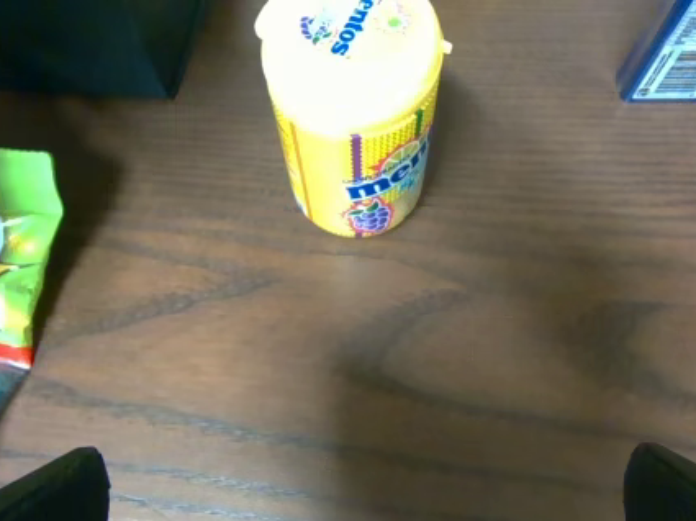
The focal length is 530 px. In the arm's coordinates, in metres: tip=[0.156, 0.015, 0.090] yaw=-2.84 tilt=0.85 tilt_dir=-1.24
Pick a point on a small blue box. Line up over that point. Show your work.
Small blue box: pixel (686, 49)
Going straight down, the gripper lands at: (366, 509)
Offset right in the picture ≈ 0.136 m
Offset up in the picture ≈ 0.180 m
Picture right, in the arm's axes = (cos(yaw), sin(yaw)) = (cos(-2.84), sin(-2.84)) = (-0.955, -0.297)
Picture up, in the arm's axes = (-sin(yaw), cos(yaw)) = (0.297, -0.955)
Move = offset right · picture right + offset up · picture up = 0.136 · (-0.955, -0.297) + 0.180 · (0.297, -0.955) = (-0.076, -0.212) m
Target = tip + move = (0.156, 0.015) + (-0.076, -0.212) = (0.080, -0.197) m
Distance to move = √((-0.076)² + (-0.212)²) = 0.225 m
Lined up before the move (within 0.02 m)? 0.225 ≥ 0.02, so no
